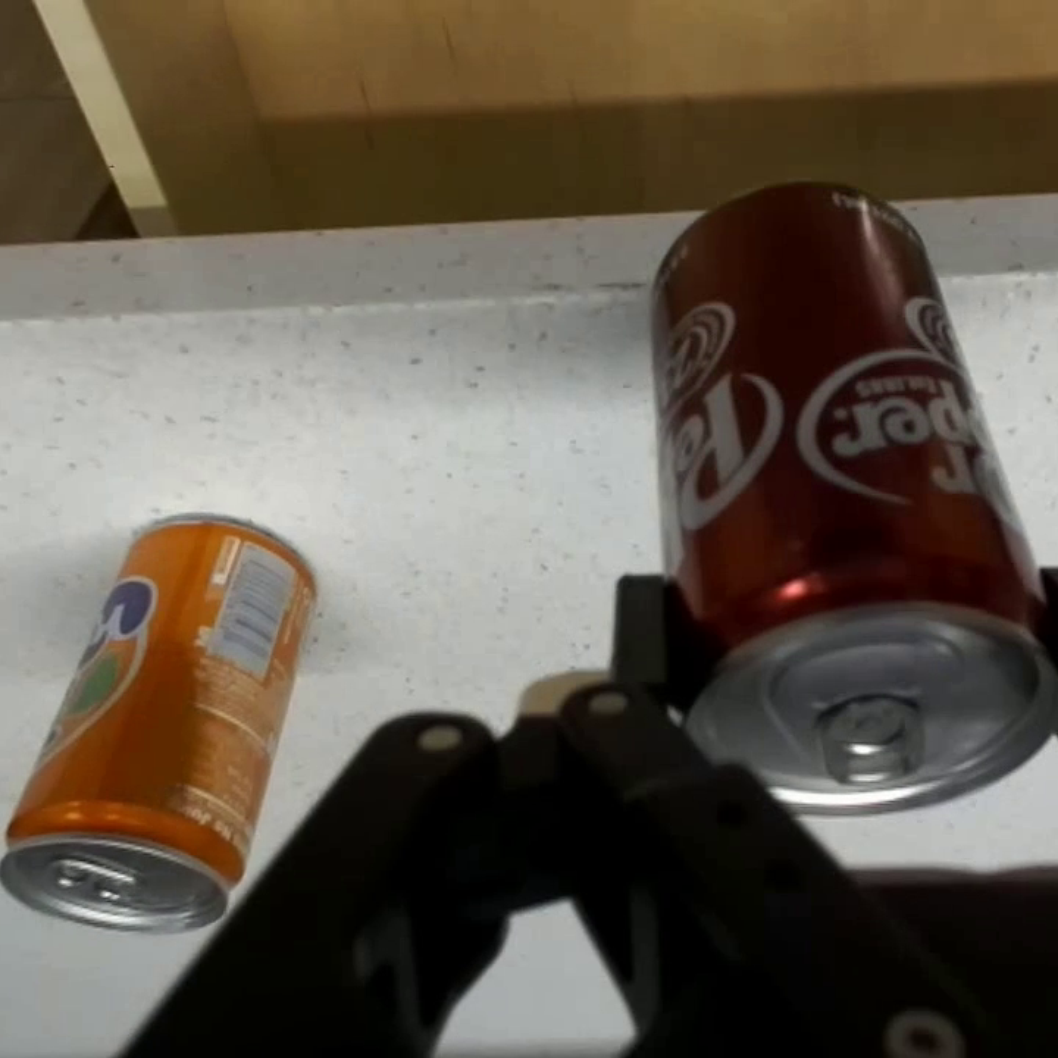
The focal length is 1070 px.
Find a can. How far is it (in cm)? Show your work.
Pixel: (140, 803)
Opposite edges: (94, 923), (261, 528)
Size in pixels = √((261 − 94)² + (923 − 528)²) = 429 px
True size ≈ 11.3 cm
Distance = focal length × true size ÷ size in pixels = 1070 × 11.3 ÷ 429 = 28.2 cm
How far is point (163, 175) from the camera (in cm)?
31.4
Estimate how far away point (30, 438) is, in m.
0.298
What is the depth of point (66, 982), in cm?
58.3
